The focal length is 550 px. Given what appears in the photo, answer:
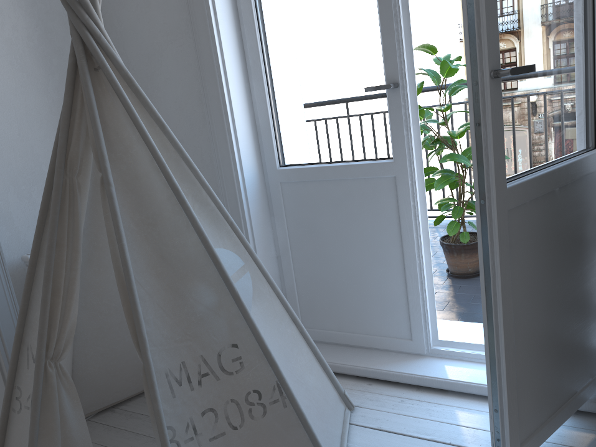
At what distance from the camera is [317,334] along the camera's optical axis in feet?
7.79

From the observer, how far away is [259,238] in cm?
227

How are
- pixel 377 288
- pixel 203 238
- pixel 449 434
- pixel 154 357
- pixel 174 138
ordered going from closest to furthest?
pixel 154 357 < pixel 203 238 < pixel 174 138 < pixel 449 434 < pixel 377 288

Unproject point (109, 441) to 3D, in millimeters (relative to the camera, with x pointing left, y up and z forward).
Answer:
(681, -786, 1973)

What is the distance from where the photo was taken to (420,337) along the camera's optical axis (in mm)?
2127

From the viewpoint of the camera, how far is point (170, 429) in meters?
1.34

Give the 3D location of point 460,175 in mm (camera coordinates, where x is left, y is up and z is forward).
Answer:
(-918, 272, 3136)

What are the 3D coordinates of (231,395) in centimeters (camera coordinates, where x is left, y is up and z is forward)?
(18, -46, 147)

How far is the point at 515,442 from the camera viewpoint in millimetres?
1441

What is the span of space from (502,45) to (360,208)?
95cm

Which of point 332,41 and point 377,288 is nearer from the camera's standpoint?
point 332,41

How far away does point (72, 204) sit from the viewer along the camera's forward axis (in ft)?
4.86

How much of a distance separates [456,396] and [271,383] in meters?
0.79

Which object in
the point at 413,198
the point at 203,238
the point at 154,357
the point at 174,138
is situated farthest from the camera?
the point at 413,198

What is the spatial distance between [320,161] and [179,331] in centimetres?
97

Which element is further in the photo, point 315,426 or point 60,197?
point 315,426

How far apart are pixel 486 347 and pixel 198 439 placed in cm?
78

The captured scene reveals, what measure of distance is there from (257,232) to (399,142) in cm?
68

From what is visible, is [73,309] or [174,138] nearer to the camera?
[73,309]

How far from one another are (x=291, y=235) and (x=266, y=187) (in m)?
0.22

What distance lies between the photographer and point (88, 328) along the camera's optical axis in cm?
195

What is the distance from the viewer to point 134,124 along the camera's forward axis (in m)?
1.48

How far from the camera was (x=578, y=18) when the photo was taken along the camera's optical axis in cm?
147
